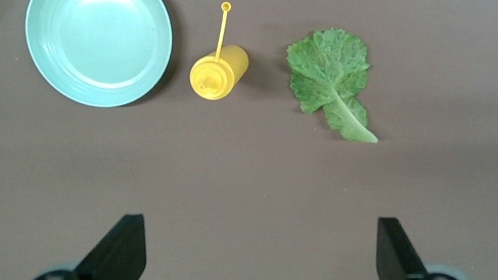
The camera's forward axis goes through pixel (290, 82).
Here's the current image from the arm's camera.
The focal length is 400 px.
**Question:** Estimate the yellow squeeze bottle's position minus the fingertip point, component-wise along the camera axes x right, y down, z forward, in cm.
**Answer:** (-6.5, -7.0, 24.6)

**Question:** Locate the green lettuce leaf relative to the gripper fingertips. Express the answer as x, y, z in cm on the camera axes x right, y down, z forward.
**Answer:** (6.1, -8.7, 37.8)

